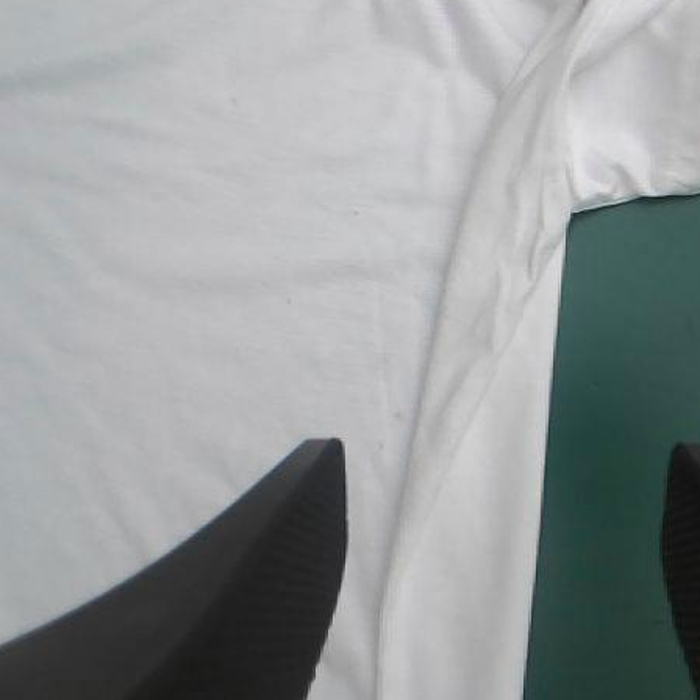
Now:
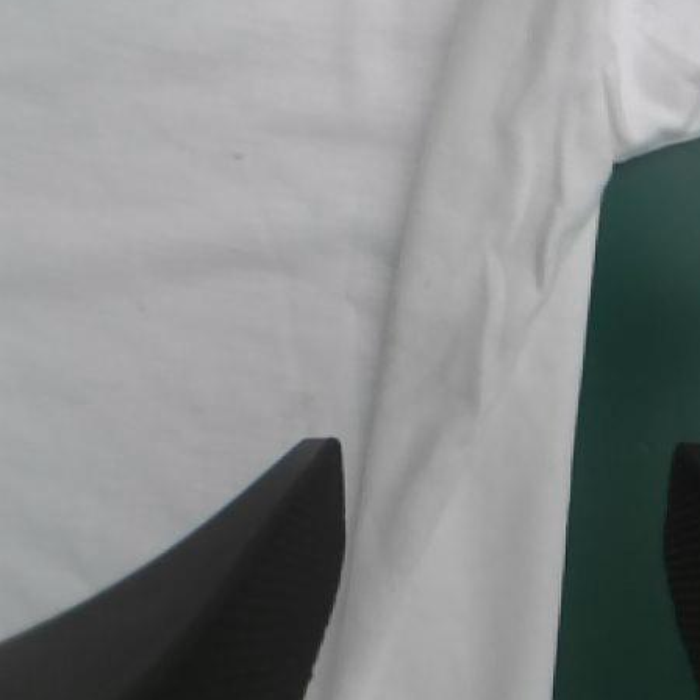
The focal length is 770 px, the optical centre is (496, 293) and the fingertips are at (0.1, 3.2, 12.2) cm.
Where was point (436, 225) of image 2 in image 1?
[471, 245]
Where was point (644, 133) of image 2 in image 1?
[588, 195]
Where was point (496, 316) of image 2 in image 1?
[504, 297]
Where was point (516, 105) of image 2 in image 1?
[517, 177]
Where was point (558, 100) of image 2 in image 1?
[540, 174]
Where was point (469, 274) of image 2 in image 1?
[488, 273]
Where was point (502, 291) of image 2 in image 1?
[508, 282]
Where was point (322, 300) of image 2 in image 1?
[399, 296]
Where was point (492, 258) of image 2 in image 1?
[502, 263]
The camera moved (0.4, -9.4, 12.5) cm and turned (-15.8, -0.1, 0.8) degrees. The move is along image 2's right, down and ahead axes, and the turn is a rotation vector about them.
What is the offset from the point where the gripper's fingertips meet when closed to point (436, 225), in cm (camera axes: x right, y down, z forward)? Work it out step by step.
Same point in image 1: (471, 245)
Lens distortion: small
Without the rotation = (471, 245) rotated by (15.8, 0.1, -0.8) degrees = (469, 23)
Shift in y = 23 - 225 = -202 px
Pixels from centre = 23 - 293 = -270 px
Depth = (focal length × move down - pixels from centre × move ahead) / shift = (770 × (-9.4) - (-270) × 12.5) / (-202) = (-7238 - (-3375)) / (-202) = -3863 / (-202) = 19.1 cm
Right of the camera = (x - centre x) × depth / focal length = (436 - 496) × 19.1 / 770 = -1.5 cm
Down from the camera = (y - centre y) × depth / focal length = (225 - 293) × 19.1 / 770 = -1.7 cm
Offset = (right, down, depth) - fingertips = (-1.5, -1.7, 19.1) - (0.1, 3.2, 12.2) = (-1.6, -4.9, 6.9) cm
Between the fingers? no
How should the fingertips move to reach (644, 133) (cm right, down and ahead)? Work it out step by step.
Same point in image 1: (588, 195)
Lens distortion: small
Without the rotation = (588, 195) rotated by (15.8, 0.1, -0.8) degrees = (594, -36)
Shift in y = -36 - 133 = -169 px
Pixels from centre = -36 - 293 = -329 px
Depth = (focal length × move down - pixels from centre × move ahead) / shift = (770 × (-9.4) - (-329) × 12.5) / (-169) = (-7238 - (-4112.5)) / (-169) = -3125.5 / (-169) = 18.5 cm
Right of the camera = (x - centre x) × depth / focal length = (644 - 496) × 18.5 / 770 = 3.6 cm
Down from the camera = (y - centre y) × depth / focal length = (133 - 293) × 18.5 / 770 = -3.8 cm
Offset = (right, down, depth) - fingertips = (3.6, -3.8, 18.5) - (0.1, 3.2, 12.2) = (3.5, -7.0, 6.3) cm
Between the fingers? no
